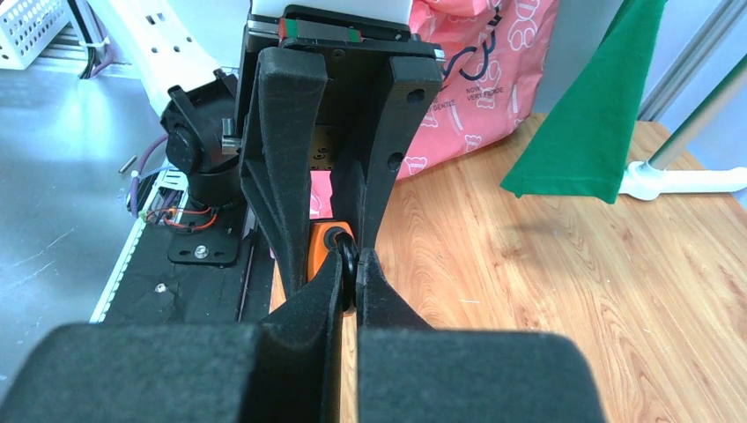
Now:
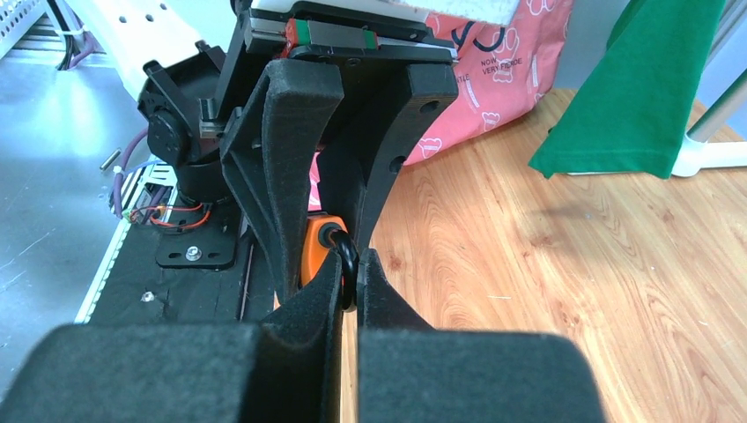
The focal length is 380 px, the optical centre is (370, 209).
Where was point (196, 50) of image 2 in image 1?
[214, 77]
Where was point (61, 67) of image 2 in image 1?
[82, 76]
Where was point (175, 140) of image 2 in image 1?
[190, 153]
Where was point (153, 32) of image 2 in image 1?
[179, 60]
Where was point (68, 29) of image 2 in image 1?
[91, 41]
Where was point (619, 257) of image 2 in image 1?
[580, 270]
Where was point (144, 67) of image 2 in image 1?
[169, 91]
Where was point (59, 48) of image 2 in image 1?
[81, 57]
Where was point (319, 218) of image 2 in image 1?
moved
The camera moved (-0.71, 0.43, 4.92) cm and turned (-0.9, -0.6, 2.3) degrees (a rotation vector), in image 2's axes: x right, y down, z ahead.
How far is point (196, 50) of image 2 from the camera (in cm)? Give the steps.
In image 1: (214, 77)
Lens distortion: small
Corrected for the turn = (214, 77) rotated by (0.9, 0.6, -2.3) degrees = (213, 77)
Parallax in y = 77 - 50 = 27 px
Pixels from centre = 77 - 209 = -132 px
Depth = (focal length * move down - pixels from centre * move ahead) / parallax = (380 * 0.43 - (-132) * 4.92) / 27 = (163.4 - (-649.44)) / 27 = 812.84 / 27 = 30.1 cm
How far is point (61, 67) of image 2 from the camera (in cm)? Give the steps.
In image 1: (82, 76)
Lens distortion: small
Corrected for the turn = (82, 76) rotated by (0.9, 0.6, -2.3) degrees = (82, 82)
Parallax in x = 82 - 61 = 21 px
Pixels from centre = 82 - 370 = -288 px
Depth = (focal length * move right - pixels from centre * move ahead) / parallax = (380 * (-0.71) - (-288) * 4.92) / 21 = (-269.8 - (-1416.96)) / 21 = 1147.16 / 21 = 54.6 cm
